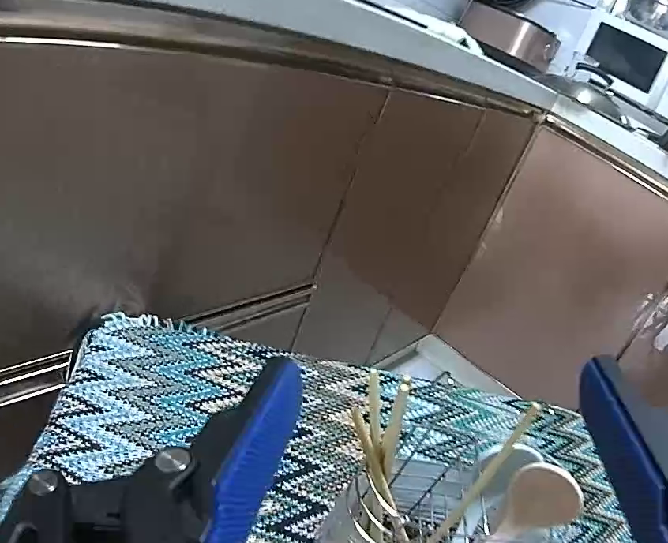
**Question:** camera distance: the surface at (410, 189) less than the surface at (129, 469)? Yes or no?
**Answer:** no

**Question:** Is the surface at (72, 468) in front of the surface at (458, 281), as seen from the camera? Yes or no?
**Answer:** yes

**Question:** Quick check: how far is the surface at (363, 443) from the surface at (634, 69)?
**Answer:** 151.9 centimeters

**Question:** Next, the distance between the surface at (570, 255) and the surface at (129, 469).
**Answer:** 99.6 centimeters

